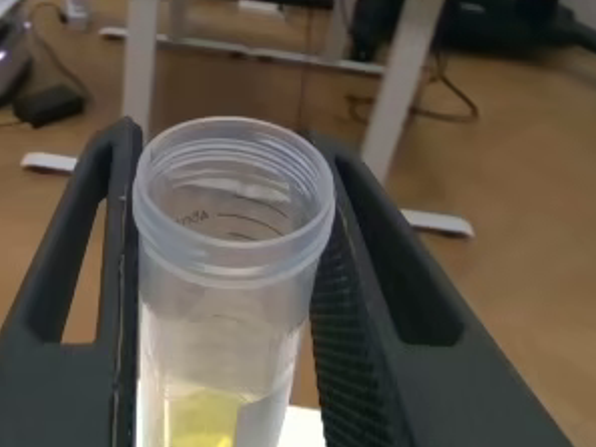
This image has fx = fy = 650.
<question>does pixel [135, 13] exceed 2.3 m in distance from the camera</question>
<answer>No.</answer>
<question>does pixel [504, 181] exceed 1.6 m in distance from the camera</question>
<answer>Yes.</answer>
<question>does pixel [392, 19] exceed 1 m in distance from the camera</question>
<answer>Yes.</answer>
